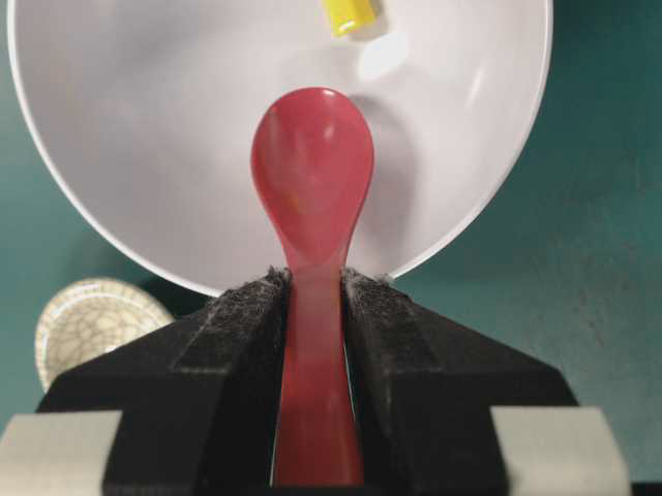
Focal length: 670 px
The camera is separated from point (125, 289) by 25 cm.
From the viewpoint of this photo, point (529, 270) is 26 cm away.
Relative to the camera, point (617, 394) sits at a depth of 27 cm.
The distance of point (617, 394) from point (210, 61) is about 20 cm.
